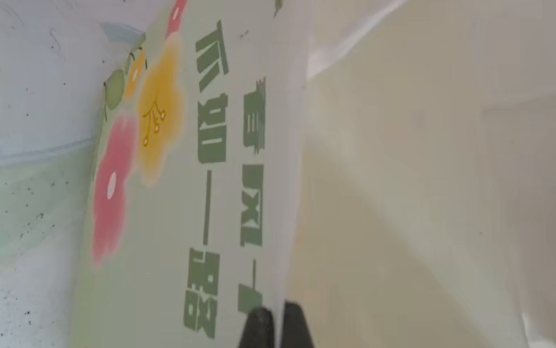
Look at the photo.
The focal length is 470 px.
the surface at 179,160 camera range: 15.7 cm
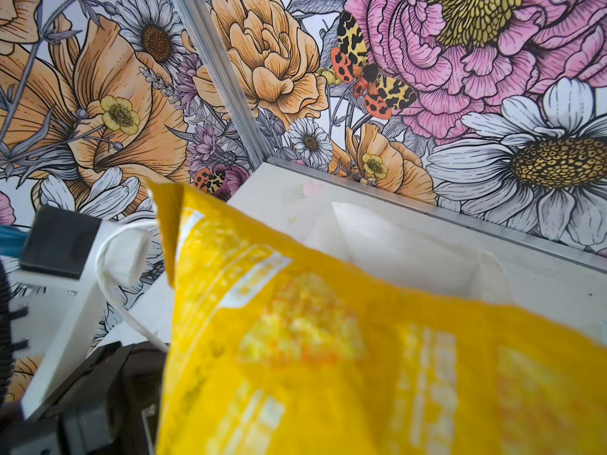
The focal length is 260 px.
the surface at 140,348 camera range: 16.1 cm
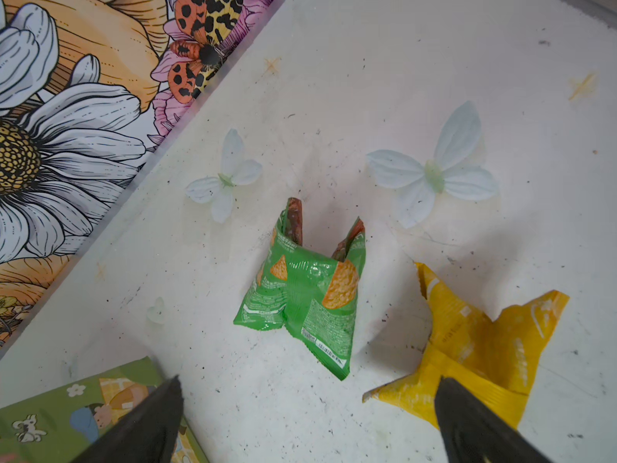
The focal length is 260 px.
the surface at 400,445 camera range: 21.5 cm
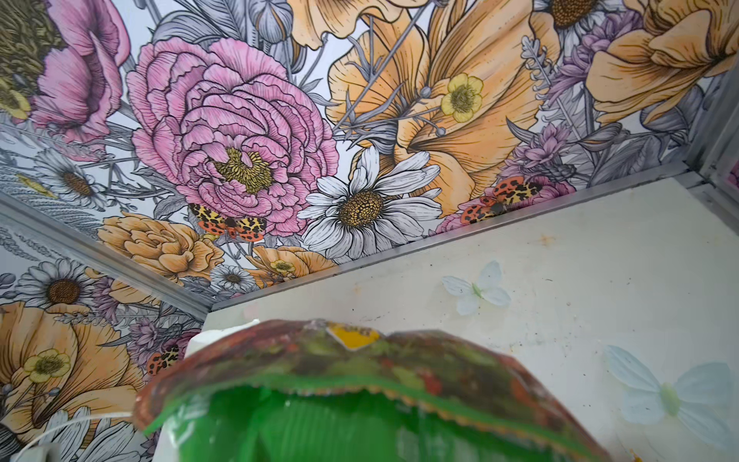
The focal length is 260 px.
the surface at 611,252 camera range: 40.3 cm
